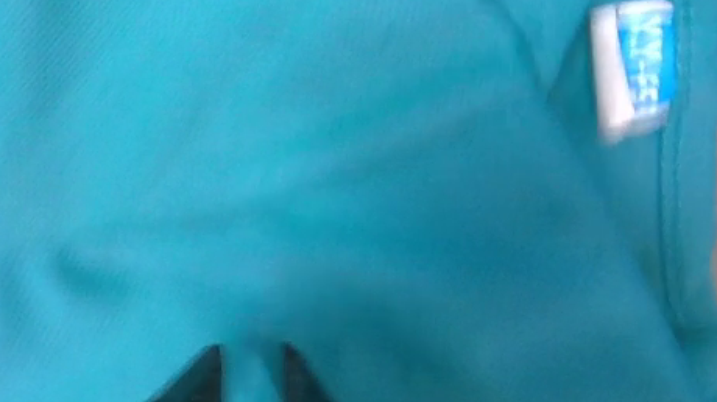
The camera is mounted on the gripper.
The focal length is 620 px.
Do you need to move left to be aligned with the teal cloth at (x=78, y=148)? Answer yes or no. Answer: yes
how far do the fingers have to go forward to get to the teal cloth
(Unit: cm) A rough figure will do. Just the number. Answer: 3
